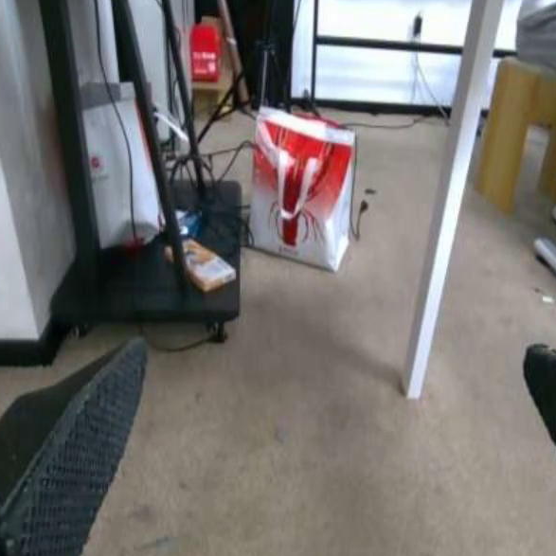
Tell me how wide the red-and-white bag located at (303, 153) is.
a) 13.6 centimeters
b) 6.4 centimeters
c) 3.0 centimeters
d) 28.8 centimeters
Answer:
d
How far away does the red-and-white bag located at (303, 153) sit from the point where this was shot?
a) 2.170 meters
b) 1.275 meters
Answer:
b
